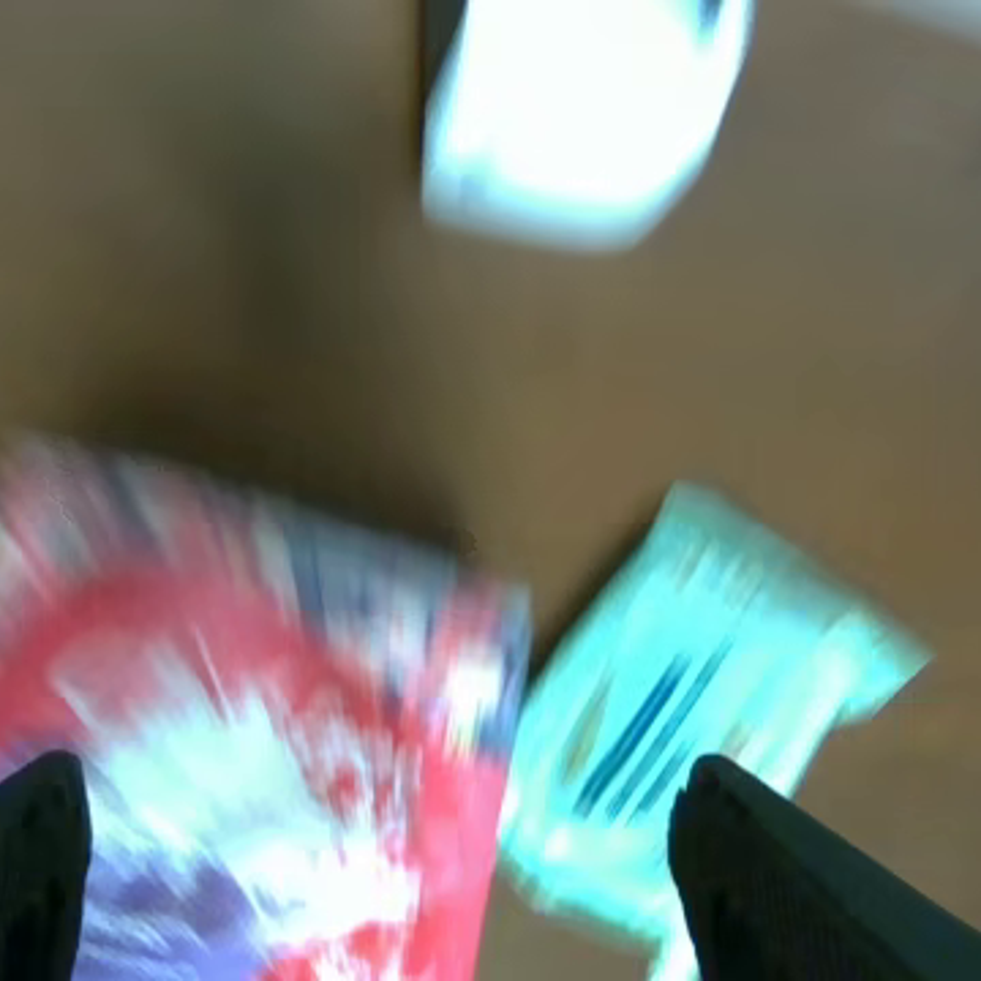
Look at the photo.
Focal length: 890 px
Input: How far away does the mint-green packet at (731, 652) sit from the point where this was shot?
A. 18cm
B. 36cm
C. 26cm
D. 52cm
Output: C. 26cm
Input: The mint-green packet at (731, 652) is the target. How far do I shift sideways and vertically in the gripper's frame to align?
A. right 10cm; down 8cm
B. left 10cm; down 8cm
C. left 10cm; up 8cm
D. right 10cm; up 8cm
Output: A. right 10cm; down 8cm
